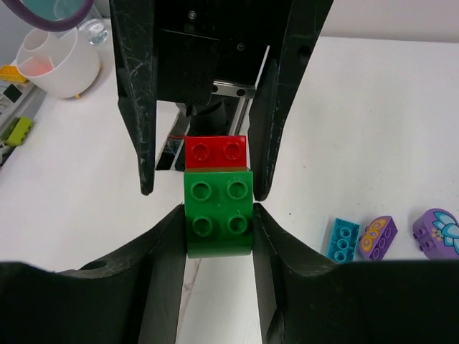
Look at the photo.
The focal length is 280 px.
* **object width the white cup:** 0.158 meters
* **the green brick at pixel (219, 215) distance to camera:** 0.132 meters
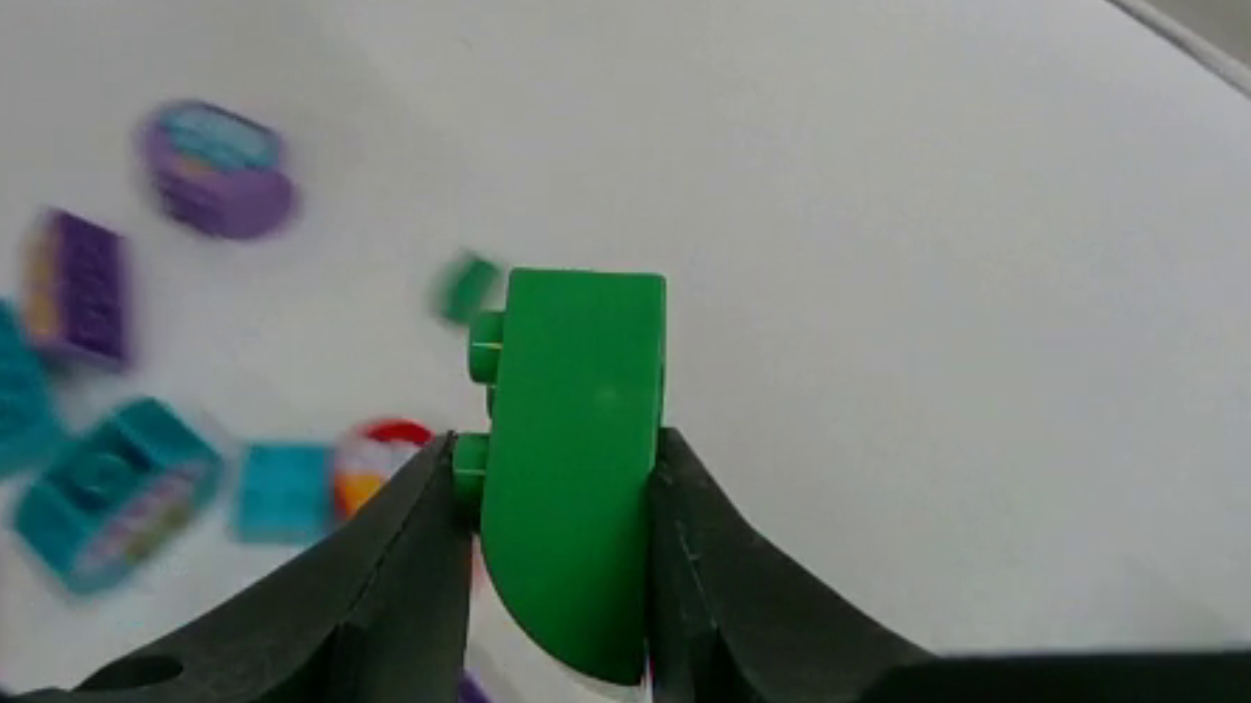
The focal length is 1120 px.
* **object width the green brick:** 0.023 meters
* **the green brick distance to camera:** 0.128 meters
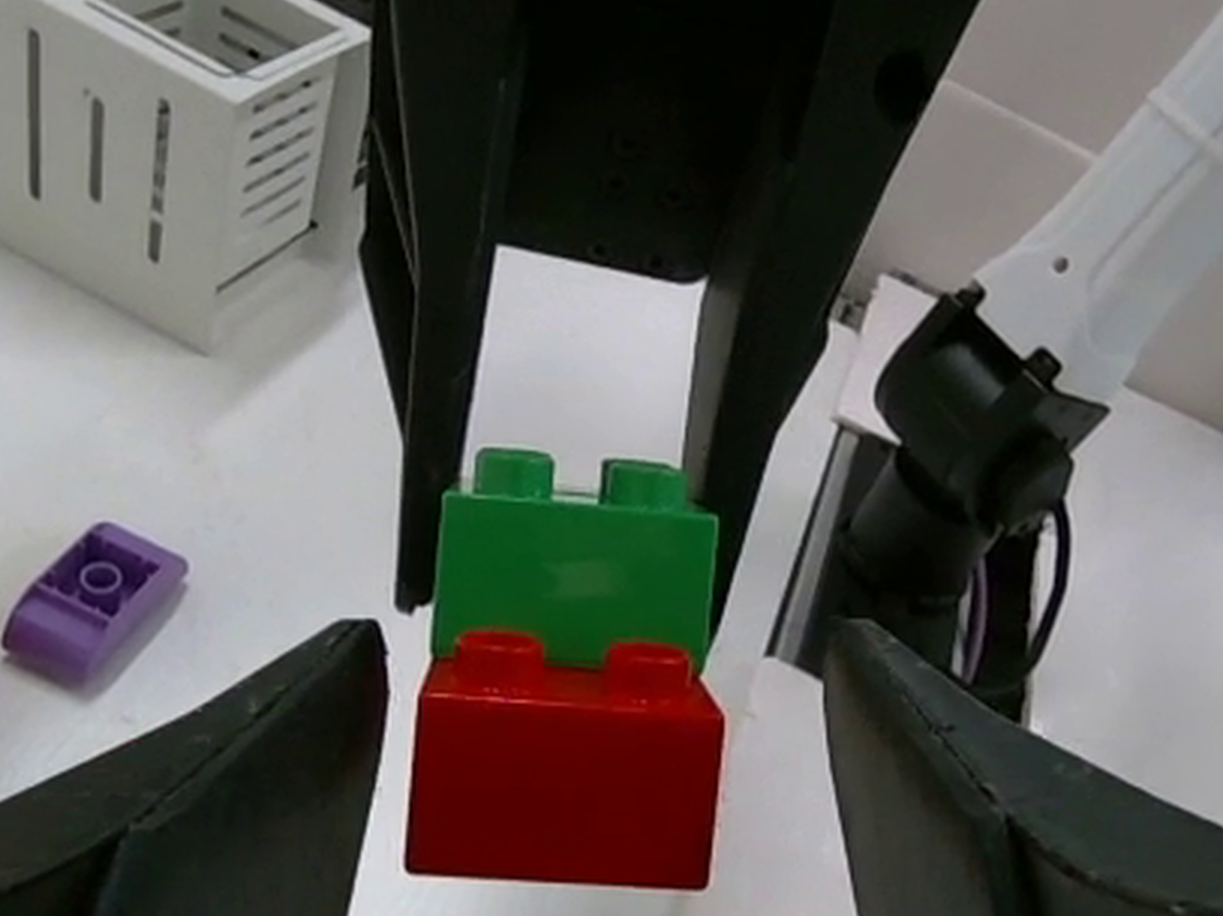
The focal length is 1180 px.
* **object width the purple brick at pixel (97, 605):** 0.038 meters
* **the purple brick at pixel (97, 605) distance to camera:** 0.405 meters
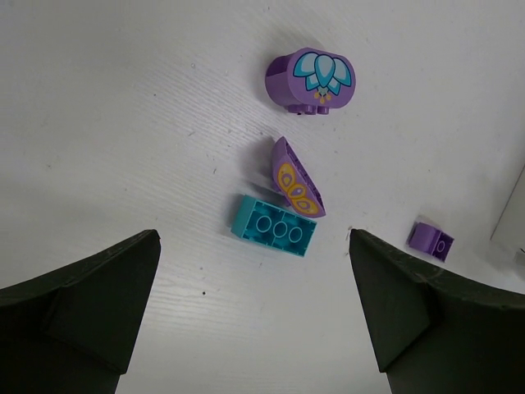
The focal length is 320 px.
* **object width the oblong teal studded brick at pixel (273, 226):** 0.031 meters
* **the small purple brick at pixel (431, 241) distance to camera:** 0.358 meters
